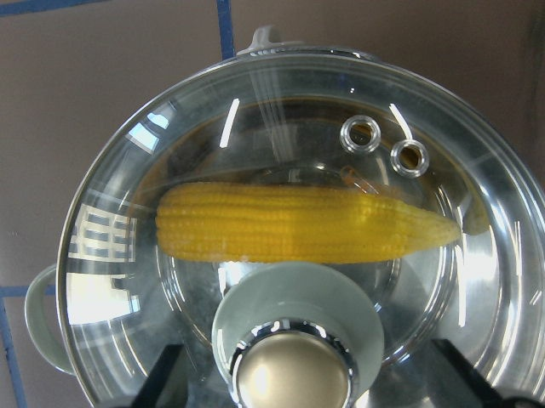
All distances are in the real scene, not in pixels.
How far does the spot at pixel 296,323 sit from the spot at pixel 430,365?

~5.3 centimetres.

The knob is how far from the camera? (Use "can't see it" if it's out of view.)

~12.7 centimetres.

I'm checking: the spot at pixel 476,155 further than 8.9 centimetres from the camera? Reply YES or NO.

YES.

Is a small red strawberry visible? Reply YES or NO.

NO.

